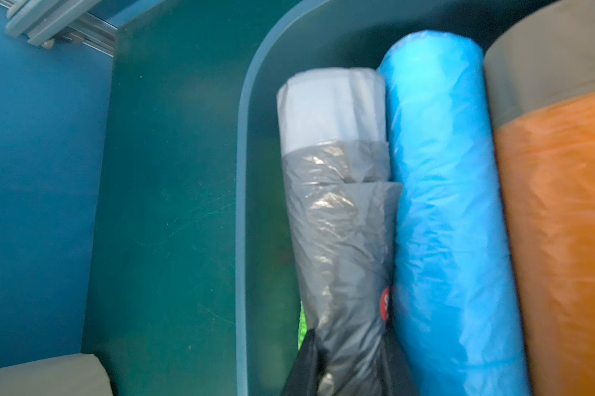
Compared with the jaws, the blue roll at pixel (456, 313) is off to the right.
